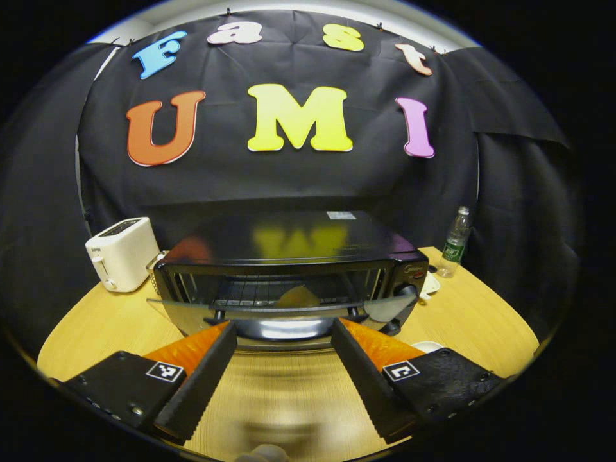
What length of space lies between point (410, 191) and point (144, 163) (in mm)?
887

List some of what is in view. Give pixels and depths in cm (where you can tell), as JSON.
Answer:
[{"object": "black electric oven", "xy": [290, 269], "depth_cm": 18.6}, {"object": "round wooden desk", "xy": [475, 321]}]

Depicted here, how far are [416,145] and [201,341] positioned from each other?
80.5 centimetres

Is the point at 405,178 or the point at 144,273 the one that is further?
the point at 405,178

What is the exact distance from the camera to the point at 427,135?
1.965 feet

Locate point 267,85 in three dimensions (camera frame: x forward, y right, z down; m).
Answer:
(0.463, -0.105, -0.503)

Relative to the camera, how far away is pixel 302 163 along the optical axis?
552 mm

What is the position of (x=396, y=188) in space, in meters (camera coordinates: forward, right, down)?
(0.640, 0.303, -0.164)

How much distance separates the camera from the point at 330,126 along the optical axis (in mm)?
538

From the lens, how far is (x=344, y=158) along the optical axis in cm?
57.1

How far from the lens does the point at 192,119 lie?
445mm

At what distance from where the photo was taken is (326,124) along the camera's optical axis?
0.534m

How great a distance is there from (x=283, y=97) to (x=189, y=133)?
30.0 centimetres

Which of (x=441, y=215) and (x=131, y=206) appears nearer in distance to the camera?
(x=131, y=206)

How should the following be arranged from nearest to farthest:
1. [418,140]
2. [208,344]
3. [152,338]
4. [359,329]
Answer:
[208,344], [359,329], [152,338], [418,140]

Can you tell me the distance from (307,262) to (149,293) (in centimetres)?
38.9

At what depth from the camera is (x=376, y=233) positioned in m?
0.266

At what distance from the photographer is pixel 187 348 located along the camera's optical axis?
8.4 cm
